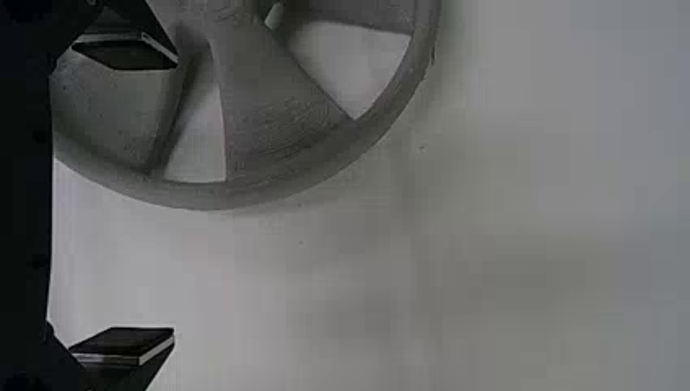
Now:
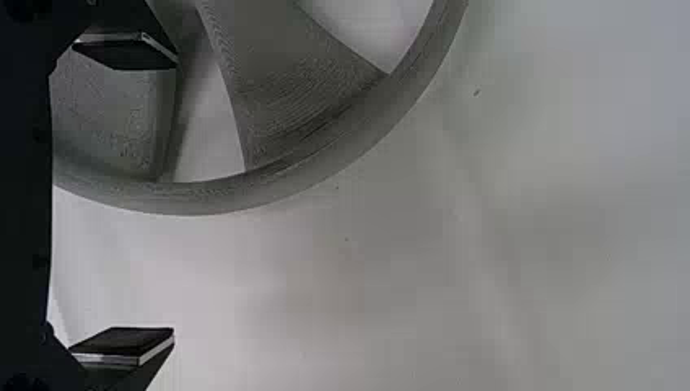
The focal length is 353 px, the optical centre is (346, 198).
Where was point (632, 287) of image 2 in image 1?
[519, 319]
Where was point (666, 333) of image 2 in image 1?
[539, 358]
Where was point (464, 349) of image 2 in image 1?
[382, 352]
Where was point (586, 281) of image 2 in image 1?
[485, 309]
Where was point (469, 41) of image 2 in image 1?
[423, 105]
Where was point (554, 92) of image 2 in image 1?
[482, 156]
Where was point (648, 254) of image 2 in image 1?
[535, 295]
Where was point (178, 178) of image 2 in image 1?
[168, 176]
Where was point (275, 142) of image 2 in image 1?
[254, 160]
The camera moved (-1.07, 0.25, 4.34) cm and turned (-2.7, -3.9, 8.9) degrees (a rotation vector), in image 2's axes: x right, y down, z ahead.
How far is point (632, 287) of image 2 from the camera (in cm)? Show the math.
Match in image 1: (519, 319)
Lens distortion: small
Corrected for the turn = (519, 319) rotated by (2.7, 3.9, -8.9) degrees = (563, 274)
Parallax in x = 563 - 632 = -69 px
Pixels from centre = 563 - 346 = 217 px
Depth = (focal length * move right - pixels from centre * move ahead) / parallax = (353 * (-1.07) - 217 * 4.34) / (-69) = (-377.71 - 941.78) / (-69) = -1319.49 / (-69) = 19.1 cm
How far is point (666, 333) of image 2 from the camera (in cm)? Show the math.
Match in image 1: (539, 358)
Lens distortion: small
Corrected for the turn = (539, 358) rotated by (2.7, 3.9, -8.9) degrees = (590, 311)
Parallax in x = 590 - 666 = -76 px
Pixels from centre = 590 - 346 = 244 px
Depth = (focal length * move right - pixels from centre * move ahead) / parallax = (353 * (-1.07) - 244 * 4.34) / (-76) = (-377.71 - 1058.96) / (-76) = -1436.67 / (-76) = 18.9 cm
